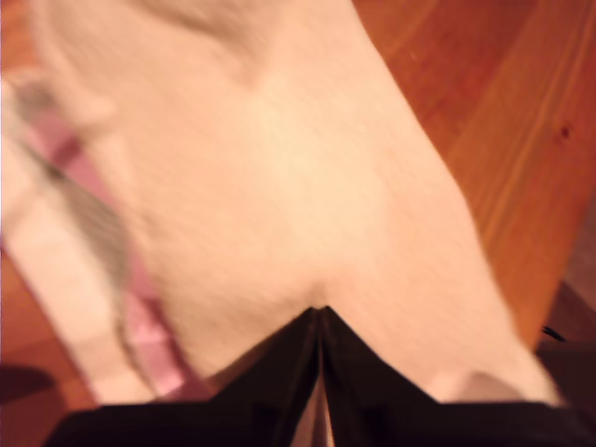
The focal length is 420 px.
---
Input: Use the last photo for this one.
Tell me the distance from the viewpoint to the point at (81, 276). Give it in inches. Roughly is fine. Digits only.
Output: 4
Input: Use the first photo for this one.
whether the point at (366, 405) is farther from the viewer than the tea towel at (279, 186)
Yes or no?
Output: No
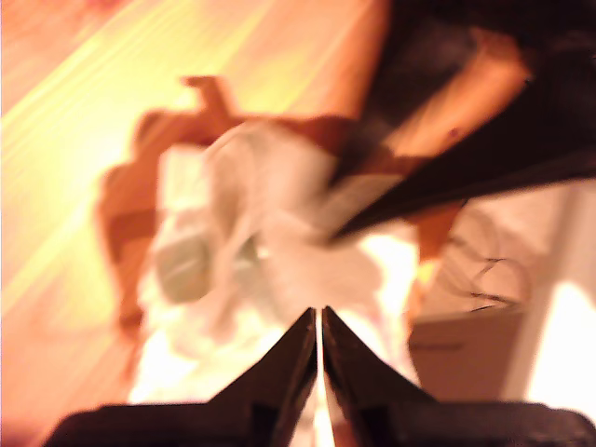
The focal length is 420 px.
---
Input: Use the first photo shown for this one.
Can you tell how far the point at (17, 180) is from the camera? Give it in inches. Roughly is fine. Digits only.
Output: 4
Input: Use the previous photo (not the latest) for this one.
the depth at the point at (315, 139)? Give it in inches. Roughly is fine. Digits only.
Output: 5
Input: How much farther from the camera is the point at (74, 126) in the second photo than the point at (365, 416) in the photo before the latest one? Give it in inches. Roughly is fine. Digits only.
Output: 5
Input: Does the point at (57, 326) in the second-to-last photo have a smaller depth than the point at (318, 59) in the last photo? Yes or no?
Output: Yes
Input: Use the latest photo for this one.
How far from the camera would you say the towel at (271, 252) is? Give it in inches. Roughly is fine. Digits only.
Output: 8
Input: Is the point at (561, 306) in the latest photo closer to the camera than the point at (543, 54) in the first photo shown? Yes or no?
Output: No
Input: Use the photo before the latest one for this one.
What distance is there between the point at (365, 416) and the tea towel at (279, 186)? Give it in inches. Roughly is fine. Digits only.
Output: 3
